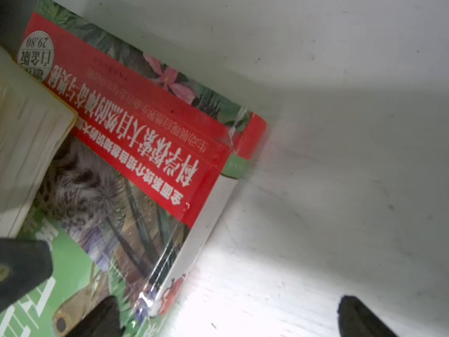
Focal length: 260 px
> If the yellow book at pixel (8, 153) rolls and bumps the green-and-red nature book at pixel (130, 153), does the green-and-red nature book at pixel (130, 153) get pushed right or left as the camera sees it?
right
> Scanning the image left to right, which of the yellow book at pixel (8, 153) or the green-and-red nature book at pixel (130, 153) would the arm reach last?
the green-and-red nature book
